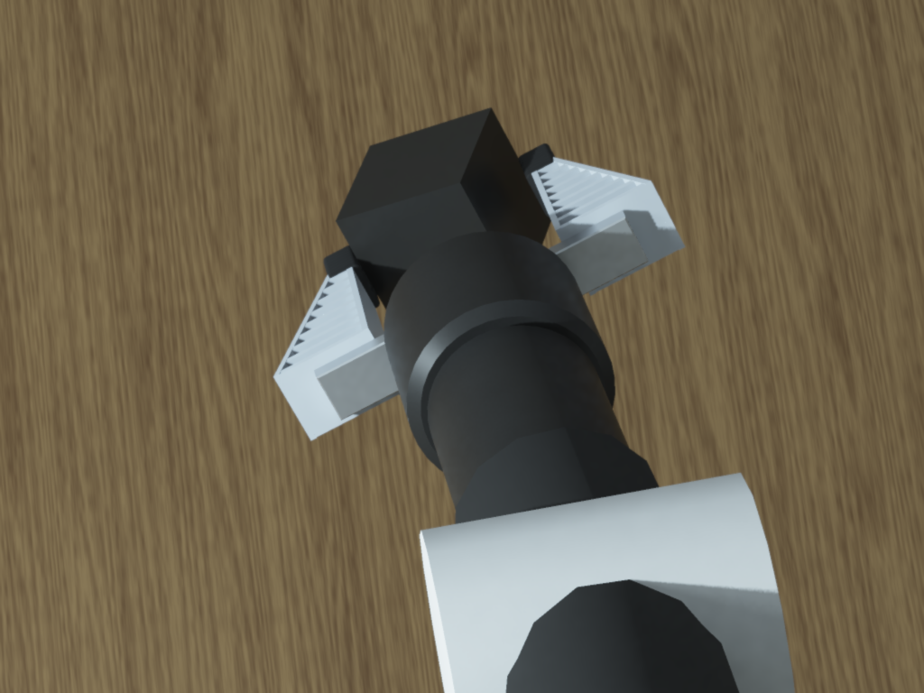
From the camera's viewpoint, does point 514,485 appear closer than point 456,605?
No

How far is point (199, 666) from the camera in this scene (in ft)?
7.329

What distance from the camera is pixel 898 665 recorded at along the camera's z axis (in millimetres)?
2228

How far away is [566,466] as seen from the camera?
3.304 ft

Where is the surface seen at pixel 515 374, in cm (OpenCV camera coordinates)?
(1.5, 0.8, 106.8)

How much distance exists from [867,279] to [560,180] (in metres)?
1.139

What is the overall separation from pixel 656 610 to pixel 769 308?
1.391 metres

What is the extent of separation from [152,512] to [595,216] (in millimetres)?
1140

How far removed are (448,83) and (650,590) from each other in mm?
1446

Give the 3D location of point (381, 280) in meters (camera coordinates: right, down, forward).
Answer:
(-0.026, -0.022, 1.226)

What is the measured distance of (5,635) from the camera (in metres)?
2.242

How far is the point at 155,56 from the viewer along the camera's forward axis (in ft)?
7.799

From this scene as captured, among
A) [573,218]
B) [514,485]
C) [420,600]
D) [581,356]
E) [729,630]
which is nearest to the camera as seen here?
[729,630]

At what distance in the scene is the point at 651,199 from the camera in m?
1.162

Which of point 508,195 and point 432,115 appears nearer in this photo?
point 508,195

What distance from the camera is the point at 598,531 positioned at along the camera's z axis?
0.955 m

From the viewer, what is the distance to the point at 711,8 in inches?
93.86
